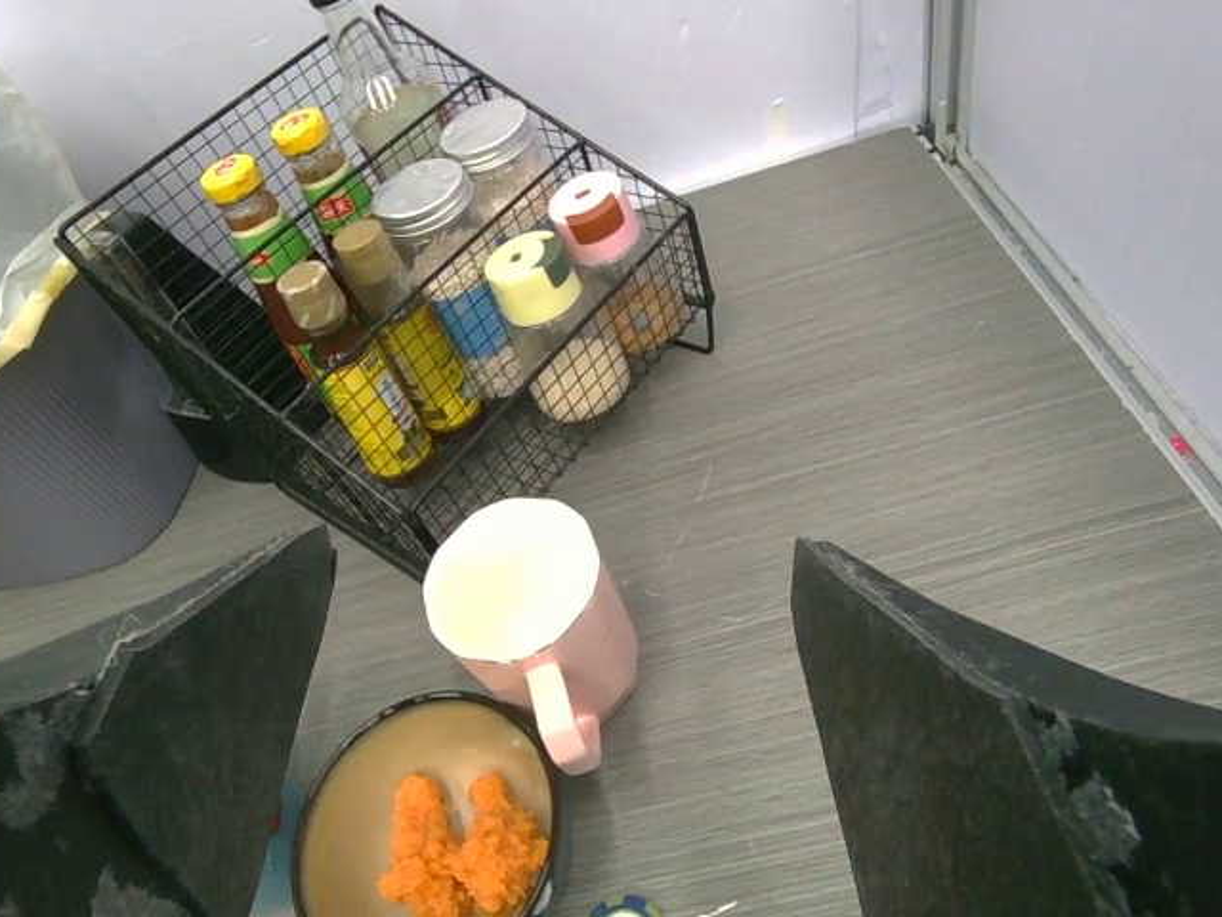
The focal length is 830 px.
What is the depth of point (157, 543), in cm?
61.9
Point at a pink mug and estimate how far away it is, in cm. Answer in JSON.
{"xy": [520, 597], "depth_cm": 35.6}
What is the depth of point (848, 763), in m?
0.119
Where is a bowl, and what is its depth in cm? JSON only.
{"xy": [453, 736], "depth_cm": 40.0}
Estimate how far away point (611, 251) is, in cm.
48.1
